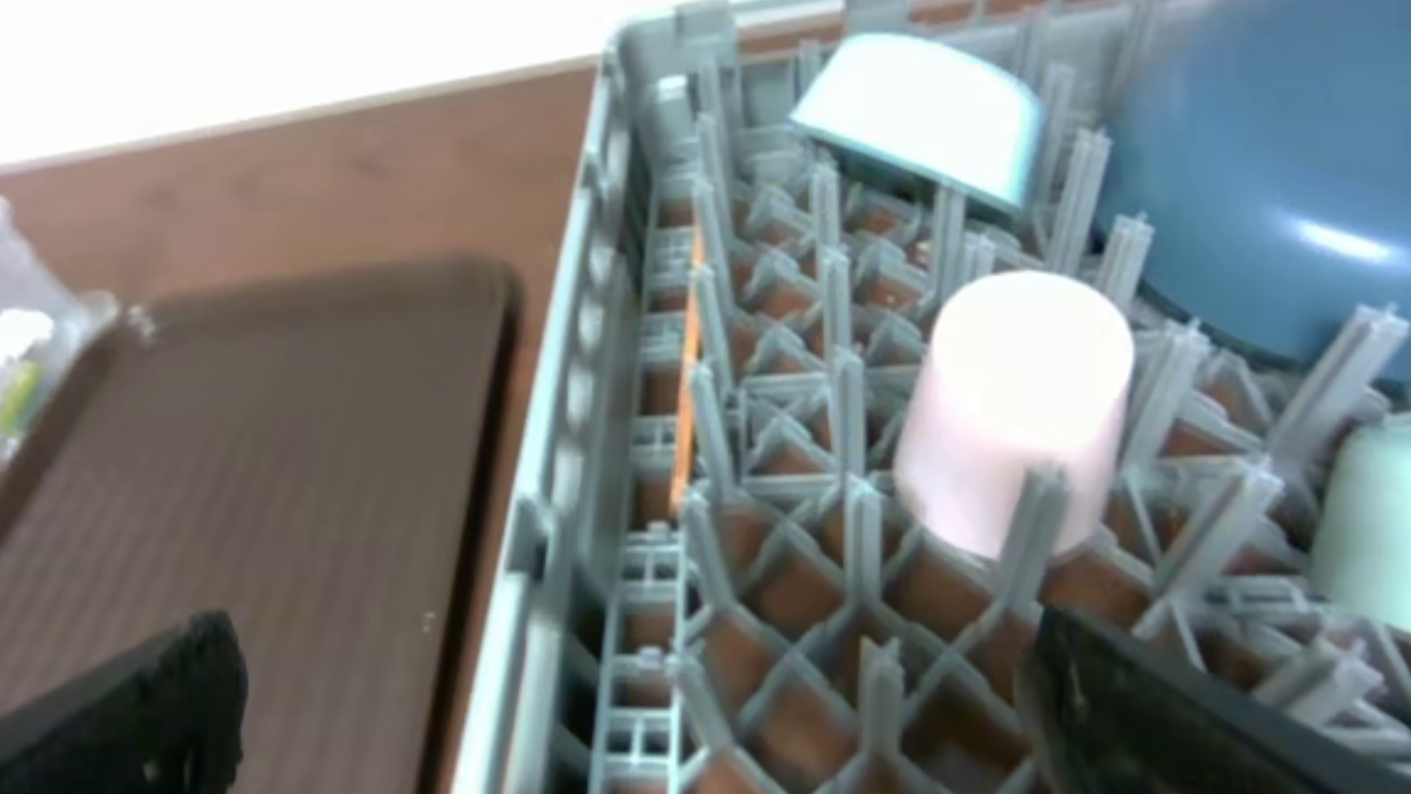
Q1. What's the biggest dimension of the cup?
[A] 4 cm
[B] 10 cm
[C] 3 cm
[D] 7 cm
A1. B

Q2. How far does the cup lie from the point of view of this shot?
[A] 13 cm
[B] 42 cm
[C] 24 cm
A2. C

